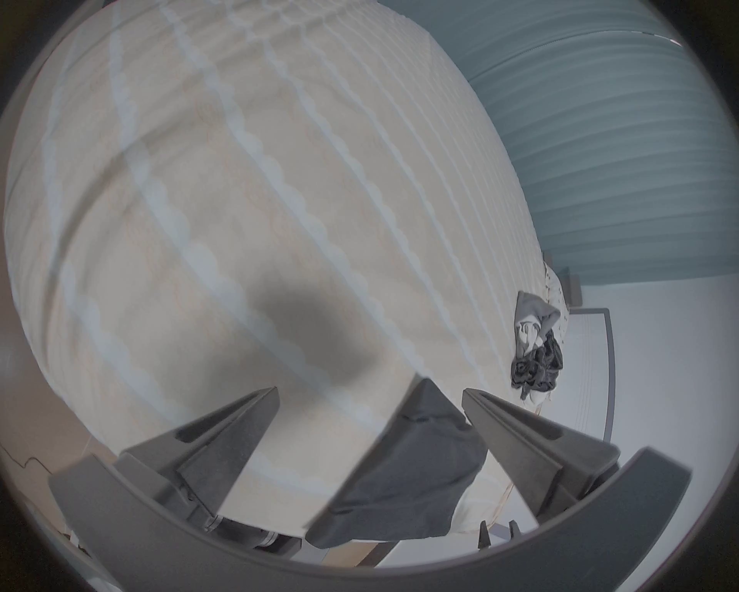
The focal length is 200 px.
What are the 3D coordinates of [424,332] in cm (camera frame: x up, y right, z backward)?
(-4.0, 6.3, -21.7)

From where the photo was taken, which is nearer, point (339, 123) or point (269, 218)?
point (269, 218)

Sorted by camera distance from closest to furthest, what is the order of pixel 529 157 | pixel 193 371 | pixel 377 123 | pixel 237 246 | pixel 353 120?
pixel 193 371, pixel 237 246, pixel 353 120, pixel 377 123, pixel 529 157

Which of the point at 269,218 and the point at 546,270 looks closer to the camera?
the point at 269,218

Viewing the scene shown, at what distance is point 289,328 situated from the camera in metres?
0.130

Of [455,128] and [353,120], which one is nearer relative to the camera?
[353,120]

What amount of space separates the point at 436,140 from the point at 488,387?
1.516 feet

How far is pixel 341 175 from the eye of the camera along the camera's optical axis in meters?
0.161

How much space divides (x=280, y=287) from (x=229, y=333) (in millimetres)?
44

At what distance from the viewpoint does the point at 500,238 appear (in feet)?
1.394

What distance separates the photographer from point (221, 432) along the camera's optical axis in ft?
0.155

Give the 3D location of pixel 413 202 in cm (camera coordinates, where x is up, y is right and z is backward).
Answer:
(11.0, 5.4, -21.9)

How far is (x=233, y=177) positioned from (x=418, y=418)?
10.06 inches

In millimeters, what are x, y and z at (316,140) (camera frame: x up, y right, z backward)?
(138, -46, -147)

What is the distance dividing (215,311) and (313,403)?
93mm

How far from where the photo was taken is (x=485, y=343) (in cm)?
32.4

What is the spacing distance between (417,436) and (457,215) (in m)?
0.303

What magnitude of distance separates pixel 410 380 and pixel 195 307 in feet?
0.648

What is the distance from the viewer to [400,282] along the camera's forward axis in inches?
7.76

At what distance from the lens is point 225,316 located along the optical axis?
10.6cm

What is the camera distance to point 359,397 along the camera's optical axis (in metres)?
0.161

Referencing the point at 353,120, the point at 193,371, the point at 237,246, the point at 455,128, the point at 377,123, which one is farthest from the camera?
the point at 455,128

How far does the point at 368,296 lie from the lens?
0.172 m
